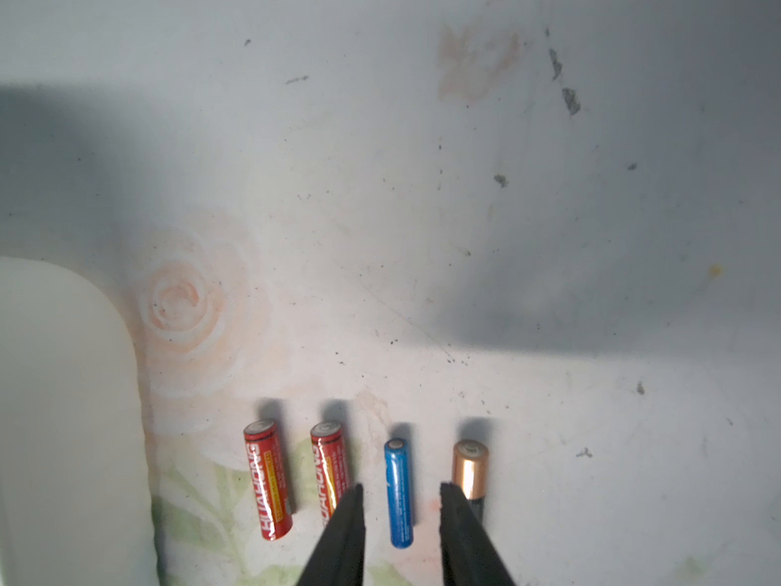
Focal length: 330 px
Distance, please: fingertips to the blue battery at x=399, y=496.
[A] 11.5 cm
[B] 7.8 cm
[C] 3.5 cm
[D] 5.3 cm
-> [D] 5.3 cm
